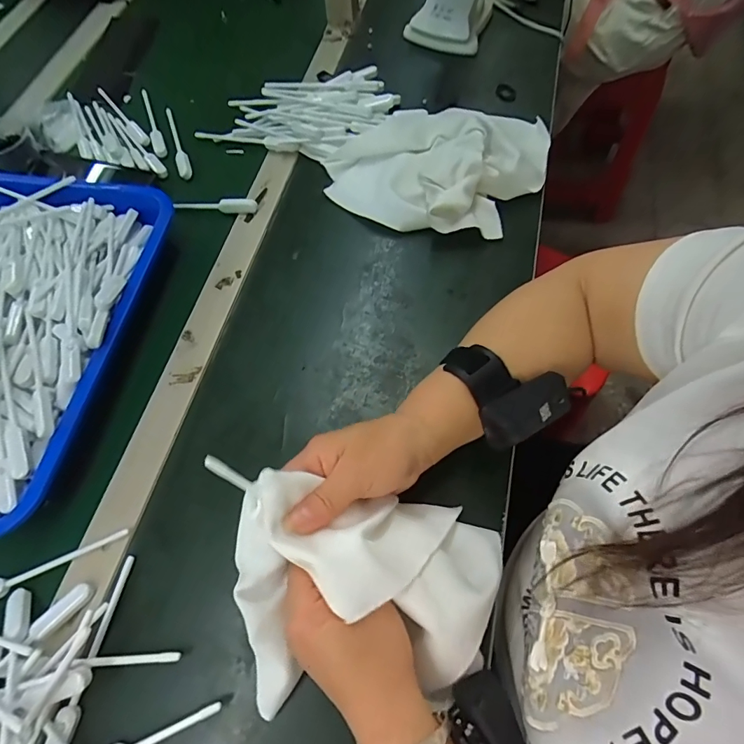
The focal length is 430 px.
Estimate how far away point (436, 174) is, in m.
0.47
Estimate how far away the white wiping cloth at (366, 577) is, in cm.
28.1
